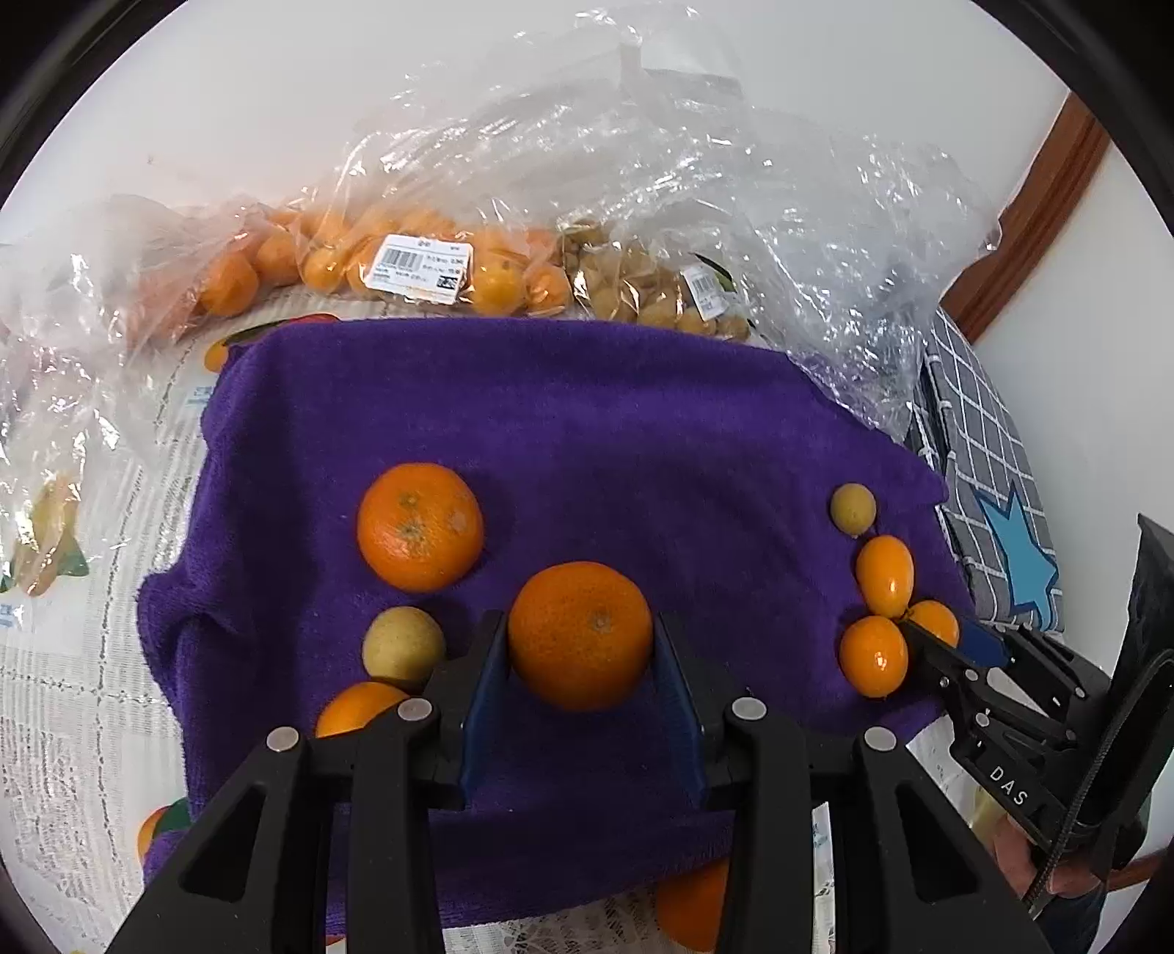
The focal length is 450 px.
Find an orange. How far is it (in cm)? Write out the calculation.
Pixel: (422, 528)
Endpoints: (420, 463), (420, 592)
Size in pixels = 592 − 463 = 129 px
Real size ≈ 4.0 cm
Depth = focal length × real size ÷ size in pixels = 450 × 4.0 ÷ 129 = 14.0 cm
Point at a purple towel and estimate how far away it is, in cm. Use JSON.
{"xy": [682, 461], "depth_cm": 20.8}
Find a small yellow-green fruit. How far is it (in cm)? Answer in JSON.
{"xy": [853, 505], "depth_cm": 20.0}
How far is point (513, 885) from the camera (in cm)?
8.0
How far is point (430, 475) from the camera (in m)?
0.134
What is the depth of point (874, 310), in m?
0.221
